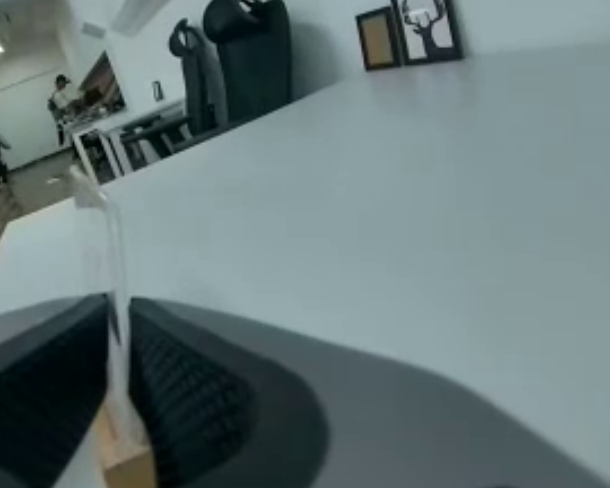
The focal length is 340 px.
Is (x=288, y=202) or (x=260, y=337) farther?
(x=288, y=202)

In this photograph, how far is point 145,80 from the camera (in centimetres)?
224.7

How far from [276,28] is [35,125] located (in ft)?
12.287

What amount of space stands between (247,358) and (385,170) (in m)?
0.350

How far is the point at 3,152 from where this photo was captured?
111.01 inches

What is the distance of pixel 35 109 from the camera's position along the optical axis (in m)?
2.899

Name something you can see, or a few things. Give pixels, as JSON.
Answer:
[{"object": "thin card", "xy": [111, 236]}, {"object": "wooden holder", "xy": [129, 482]}]

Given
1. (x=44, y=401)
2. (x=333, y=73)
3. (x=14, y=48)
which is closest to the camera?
(x=44, y=401)

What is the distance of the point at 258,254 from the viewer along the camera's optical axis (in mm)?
319

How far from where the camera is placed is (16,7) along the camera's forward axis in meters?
2.285

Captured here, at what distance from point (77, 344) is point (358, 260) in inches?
8.88

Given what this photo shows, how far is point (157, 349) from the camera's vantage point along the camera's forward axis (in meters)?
0.093

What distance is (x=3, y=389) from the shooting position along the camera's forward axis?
5.6cm

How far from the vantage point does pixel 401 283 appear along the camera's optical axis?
257mm

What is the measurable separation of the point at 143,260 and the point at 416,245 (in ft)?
0.822

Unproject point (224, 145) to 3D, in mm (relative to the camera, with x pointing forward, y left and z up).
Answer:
(639, 145, 185)

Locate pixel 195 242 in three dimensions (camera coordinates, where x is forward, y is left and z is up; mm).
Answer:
(353, 110, -2)

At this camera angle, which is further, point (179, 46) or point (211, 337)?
point (179, 46)
